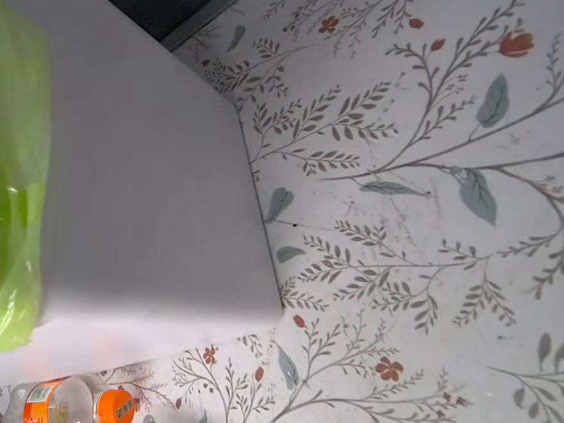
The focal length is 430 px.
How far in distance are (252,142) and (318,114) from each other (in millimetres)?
60

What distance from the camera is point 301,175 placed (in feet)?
1.18

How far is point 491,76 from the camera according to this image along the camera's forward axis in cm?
31.6

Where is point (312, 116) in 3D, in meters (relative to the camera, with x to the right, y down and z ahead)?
(0.019, -0.071, 0.366)

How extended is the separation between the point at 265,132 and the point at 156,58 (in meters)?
0.12

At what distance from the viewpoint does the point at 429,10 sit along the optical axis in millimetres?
342

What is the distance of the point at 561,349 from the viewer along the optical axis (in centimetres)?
27.4

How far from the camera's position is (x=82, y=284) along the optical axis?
6.52 inches

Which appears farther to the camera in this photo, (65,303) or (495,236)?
(495,236)

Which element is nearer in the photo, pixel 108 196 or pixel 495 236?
pixel 108 196

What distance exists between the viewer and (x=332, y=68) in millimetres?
366

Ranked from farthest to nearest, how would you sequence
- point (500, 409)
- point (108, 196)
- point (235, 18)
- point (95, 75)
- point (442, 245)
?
point (235, 18)
point (442, 245)
point (500, 409)
point (95, 75)
point (108, 196)

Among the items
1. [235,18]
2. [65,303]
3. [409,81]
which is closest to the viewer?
[65,303]

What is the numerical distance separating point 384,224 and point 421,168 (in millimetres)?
41

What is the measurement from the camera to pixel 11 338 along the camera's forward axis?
0.14 meters

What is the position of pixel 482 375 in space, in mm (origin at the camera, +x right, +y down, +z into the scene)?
(104, 86, 285)

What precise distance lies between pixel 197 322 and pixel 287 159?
16.3 centimetres

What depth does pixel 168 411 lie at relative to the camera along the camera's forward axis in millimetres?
371

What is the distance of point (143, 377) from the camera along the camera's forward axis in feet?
1.28

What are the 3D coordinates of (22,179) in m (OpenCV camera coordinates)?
(-0.098, -0.012, 0.145)

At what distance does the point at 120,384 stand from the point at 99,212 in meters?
0.28

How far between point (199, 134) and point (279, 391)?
18.7 centimetres

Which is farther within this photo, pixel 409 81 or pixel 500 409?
pixel 409 81
